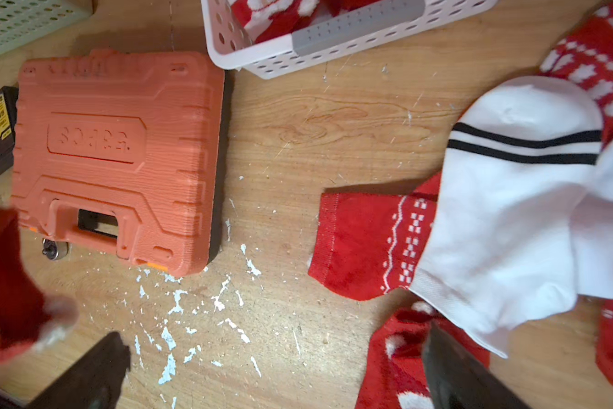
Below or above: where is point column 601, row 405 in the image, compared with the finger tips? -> below
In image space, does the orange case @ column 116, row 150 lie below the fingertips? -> no
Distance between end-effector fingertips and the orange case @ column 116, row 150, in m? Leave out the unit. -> 0.268
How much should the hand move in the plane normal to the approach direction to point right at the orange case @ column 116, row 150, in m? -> left by 0.158, down by 0.029
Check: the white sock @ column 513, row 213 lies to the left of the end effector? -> no
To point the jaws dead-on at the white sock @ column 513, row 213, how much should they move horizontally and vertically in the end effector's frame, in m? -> right by 0.151, down by 0.023
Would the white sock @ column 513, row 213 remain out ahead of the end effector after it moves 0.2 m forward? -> no
